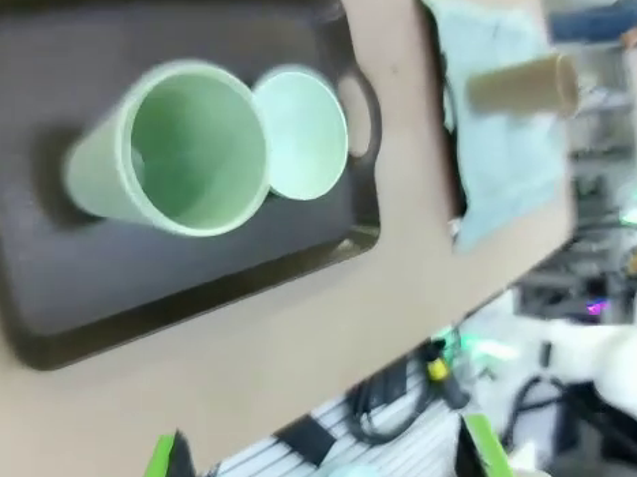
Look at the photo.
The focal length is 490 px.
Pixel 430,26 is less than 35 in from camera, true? Yes.
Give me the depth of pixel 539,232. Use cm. It's 90.8 cm away.
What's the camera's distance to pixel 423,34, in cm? It's 63.2 cm away.
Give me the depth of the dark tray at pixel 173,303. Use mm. Around 396 mm.
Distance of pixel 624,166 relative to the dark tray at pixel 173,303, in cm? Somewhere around 236.6 cm.
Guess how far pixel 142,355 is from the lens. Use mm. Roughly 389 mm.
